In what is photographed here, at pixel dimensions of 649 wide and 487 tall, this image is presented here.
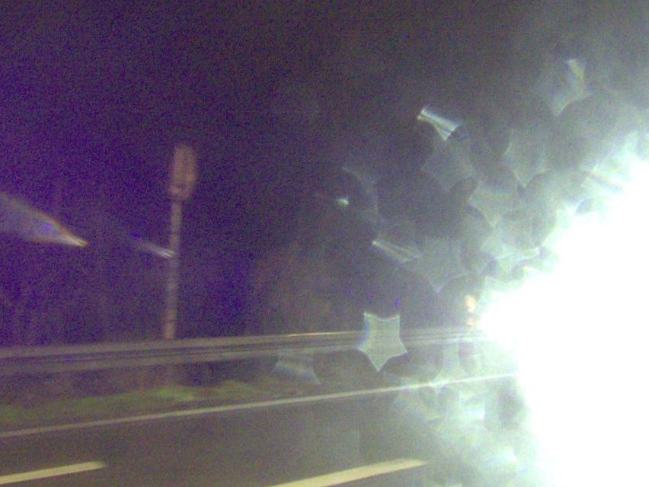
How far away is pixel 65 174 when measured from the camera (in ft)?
48.8

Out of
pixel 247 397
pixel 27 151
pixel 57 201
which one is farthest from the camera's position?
pixel 27 151

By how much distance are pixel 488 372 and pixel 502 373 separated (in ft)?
0.80

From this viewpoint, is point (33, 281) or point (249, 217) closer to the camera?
point (33, 281)

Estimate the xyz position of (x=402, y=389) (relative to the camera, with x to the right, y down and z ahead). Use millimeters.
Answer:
(1151, 2062, 11092)

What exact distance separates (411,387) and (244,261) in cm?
1025

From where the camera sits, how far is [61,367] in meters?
8.30

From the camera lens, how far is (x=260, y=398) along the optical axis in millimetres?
9599

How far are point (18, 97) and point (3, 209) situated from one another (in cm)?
197

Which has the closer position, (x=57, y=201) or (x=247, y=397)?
(x=247, y=397)

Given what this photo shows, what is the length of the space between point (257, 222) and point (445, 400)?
1198 cm

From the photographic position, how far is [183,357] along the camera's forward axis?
30.6 feet

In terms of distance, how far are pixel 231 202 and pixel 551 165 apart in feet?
42.0

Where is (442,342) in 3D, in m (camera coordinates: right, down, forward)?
(1.98, 1.60, 12.70)

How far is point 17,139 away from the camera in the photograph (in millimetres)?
13977

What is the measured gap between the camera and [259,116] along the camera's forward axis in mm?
20893

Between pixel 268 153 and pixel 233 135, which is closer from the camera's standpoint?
pixel 268 153

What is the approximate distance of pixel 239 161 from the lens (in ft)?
71.2

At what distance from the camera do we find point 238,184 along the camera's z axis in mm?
21649

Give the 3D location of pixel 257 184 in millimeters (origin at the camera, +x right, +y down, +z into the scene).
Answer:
(-1929, -1615, 21737)

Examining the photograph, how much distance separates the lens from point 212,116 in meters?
21.2

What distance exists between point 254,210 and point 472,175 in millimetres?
9706

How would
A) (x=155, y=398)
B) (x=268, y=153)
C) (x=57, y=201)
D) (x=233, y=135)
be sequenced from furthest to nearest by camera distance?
(x=233, y=135) → (x=268, y=153) → (x=57, y=201) → (x=155, y=398)
